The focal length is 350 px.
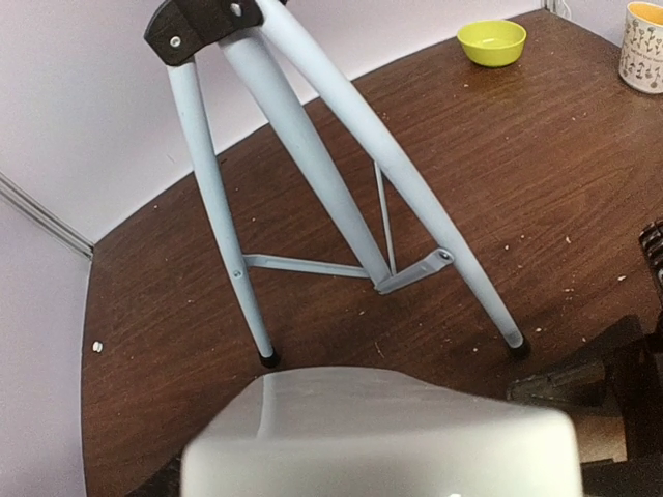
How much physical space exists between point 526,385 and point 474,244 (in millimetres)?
205

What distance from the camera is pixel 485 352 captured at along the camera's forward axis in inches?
11.18

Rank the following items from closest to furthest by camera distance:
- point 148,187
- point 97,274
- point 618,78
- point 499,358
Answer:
1. point 499,358
2. point 618,78
3. point 97,274
4. point 148,187

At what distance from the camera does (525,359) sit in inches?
10.49

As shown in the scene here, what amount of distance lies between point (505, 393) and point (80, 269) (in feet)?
2.661

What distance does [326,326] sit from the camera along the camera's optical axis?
0.353 meters

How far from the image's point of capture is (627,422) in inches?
5.48

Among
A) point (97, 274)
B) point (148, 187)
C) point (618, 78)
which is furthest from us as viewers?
point (148, 187)

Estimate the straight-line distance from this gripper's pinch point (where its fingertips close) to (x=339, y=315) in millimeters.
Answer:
261

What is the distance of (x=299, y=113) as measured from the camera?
0.538 feet

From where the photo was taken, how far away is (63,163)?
0.512 metres

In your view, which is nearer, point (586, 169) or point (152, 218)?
point (586, 169)

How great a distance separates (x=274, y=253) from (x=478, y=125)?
12.42 inches

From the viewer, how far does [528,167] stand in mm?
359

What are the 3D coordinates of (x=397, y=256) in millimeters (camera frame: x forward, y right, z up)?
(365, 60, 3)

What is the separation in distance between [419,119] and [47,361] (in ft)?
2.416

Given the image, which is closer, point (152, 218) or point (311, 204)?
point (311, 204)

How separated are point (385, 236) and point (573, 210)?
0.211 m

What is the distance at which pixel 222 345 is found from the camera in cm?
38.7

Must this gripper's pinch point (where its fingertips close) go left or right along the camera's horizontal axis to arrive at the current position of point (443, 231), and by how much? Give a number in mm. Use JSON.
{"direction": "right", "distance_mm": 52}

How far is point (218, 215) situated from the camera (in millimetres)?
190

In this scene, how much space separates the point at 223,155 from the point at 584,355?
2.010ft

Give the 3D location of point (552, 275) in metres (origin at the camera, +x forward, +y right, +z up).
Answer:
(0.292, 0.203, -0.016)

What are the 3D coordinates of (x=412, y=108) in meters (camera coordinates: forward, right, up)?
(0.479, 0.107, 0.224)

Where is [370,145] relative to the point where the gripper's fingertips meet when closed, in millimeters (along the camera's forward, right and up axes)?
(49, 12, 101)

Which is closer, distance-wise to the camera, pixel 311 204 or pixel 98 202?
pixel 311 204

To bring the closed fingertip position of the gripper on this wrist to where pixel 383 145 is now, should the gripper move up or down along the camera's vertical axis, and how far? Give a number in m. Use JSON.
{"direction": "up", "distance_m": 0.101}
